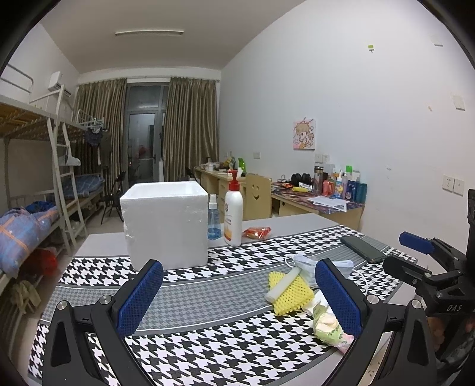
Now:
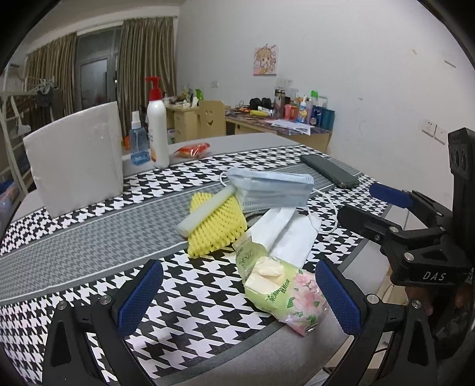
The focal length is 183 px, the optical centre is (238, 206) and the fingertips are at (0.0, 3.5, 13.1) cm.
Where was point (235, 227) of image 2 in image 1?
[307, 297]
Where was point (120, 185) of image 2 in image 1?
[206, 258]
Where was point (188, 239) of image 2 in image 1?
[273, 304]
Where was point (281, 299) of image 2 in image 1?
[335, 334]
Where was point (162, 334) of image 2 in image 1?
[263, 360]
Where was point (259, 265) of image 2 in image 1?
[322, 318]
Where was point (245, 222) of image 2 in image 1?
[313, 293]
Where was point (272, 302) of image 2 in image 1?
[331, 336]
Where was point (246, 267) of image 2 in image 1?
[314, 320]
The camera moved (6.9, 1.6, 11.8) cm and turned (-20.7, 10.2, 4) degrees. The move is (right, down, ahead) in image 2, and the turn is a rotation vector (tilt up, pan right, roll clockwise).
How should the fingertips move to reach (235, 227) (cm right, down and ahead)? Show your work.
Match in image 1: (307, 297)
Lens distortion: too large to triangulate
Depth ≈ 18.6 cm
Right of the camera = (x - centre x) × depth / focal length = (235 - 238) × 18.6 / 183 = -0.3 cm
Down from the camera = (y - centre y) × depth / focal length = (227 - 206) × 18.6 / 183 = 2.1 cm
From the fingertips = (right, down, depth) - fingertips = (-0.3, 2.1, 18.6) - (0.0, 3.5, 13.1) = (-0.3, -1.4, 5.5) cm
Between the fingers? no
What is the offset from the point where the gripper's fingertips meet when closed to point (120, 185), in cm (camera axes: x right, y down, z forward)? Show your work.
Match in image 1: (206, 258)
Lens distortion: too large to triangulate
Depth ≈ 26.9 cm
Right of the camera ≈ -20.6 cm
Down from the camera ≈ -3.7 cm
From the fingertips = (right, down, depth) - fingertips = (-20.6, -3.7, 26.9) - (0.0, 3.5, 13.1) = (-20.6, -7.2, 13.8) cm
Between the fingers? no
